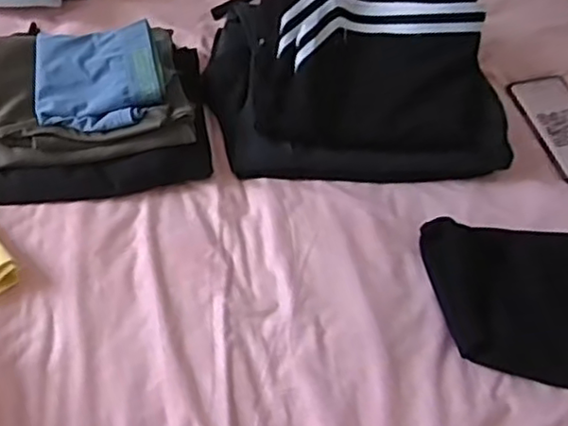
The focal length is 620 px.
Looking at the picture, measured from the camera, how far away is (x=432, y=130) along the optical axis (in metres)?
0.777

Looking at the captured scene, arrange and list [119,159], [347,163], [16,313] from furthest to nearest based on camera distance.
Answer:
[347,163]
[119,159]
[16,313]

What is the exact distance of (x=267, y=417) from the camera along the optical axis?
0.587 m

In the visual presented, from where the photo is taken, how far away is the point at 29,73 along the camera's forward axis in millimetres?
669

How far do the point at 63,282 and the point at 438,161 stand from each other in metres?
0.451

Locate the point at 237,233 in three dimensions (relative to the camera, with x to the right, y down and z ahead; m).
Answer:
(-0.055, 0.024, 0.698)

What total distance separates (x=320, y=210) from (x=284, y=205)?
0.040m

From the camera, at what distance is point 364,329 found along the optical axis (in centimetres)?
65.5

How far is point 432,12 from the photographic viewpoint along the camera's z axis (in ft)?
2.489

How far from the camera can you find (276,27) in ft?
2.496

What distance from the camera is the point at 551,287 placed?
0.698m

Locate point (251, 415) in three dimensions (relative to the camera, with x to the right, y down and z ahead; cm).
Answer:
(-3.2, 19.2, 58.3)

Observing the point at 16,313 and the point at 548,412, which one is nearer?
the point at 16,313

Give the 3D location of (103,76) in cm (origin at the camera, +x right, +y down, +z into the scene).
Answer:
(-20.6, -15.4, 68.9)

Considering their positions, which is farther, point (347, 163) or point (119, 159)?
point (347, 163)

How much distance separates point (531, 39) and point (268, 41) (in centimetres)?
38.0

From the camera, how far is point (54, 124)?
2.125 feet

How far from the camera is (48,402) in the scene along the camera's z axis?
0.526 metres

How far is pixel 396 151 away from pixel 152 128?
0.939 ft

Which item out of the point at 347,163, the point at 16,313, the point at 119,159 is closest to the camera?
the point at 16,313

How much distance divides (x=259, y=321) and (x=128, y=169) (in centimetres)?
22.0

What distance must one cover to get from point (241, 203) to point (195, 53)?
0.230 meters

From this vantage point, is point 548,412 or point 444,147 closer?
point 548,412
